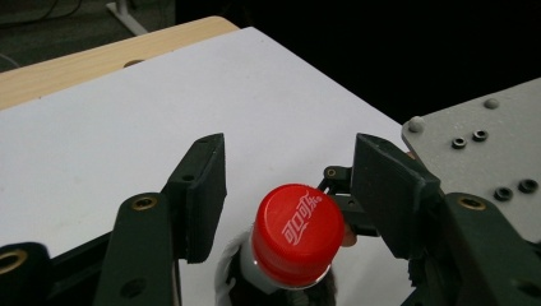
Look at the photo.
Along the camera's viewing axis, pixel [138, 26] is 136.4 cm out.
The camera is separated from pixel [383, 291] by 29.1 cm.
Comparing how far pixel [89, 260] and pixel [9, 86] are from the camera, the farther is pixel [9, 86].
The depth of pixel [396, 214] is 8.6 cm.
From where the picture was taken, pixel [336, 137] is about 41.4 cm away.
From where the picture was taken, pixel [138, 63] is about 40.8 cm away.
